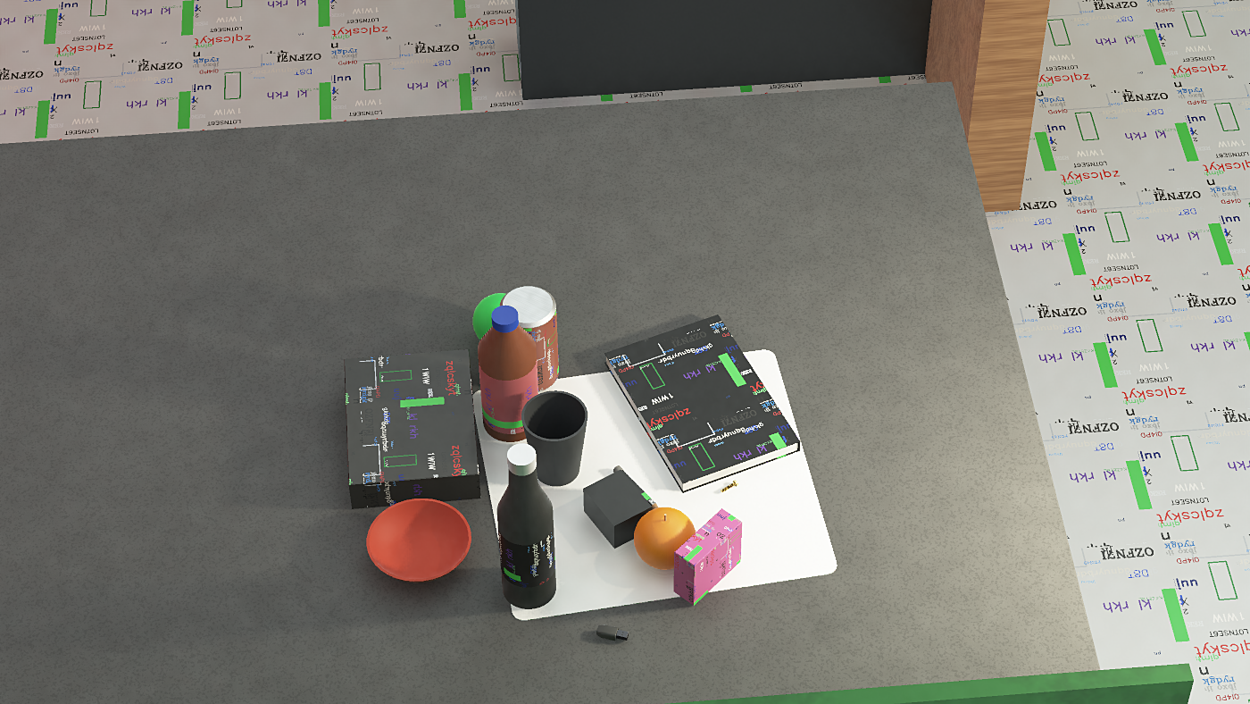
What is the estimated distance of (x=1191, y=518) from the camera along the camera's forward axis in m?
4.09

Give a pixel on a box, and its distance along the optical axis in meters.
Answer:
(707, 557), 2.849 meters

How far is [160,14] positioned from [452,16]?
1.799 feet

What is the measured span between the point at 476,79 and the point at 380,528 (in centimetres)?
197.2

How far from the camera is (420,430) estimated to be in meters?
3.00

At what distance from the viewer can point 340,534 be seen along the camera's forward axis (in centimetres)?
296.0

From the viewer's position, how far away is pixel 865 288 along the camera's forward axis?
320.9 centimetres

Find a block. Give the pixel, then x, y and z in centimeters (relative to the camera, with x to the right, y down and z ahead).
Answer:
[615, 507], at (-1.0, 17.4, 292.9)

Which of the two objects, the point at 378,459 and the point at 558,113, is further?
the point at 558,113

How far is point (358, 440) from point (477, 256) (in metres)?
0.36

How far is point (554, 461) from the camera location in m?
2.96

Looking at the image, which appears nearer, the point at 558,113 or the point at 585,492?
the point at 585,492

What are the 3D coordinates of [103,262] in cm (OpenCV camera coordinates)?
(-64.8, -11.1, 324.9)

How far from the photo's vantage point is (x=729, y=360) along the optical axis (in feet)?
10.19

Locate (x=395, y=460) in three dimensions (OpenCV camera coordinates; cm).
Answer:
(-26.0, 12.3, 297.3)

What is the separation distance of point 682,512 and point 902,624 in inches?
11.24

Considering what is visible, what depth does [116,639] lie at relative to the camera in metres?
2.87

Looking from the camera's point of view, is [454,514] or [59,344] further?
[59,344]

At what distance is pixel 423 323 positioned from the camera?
3.17 m
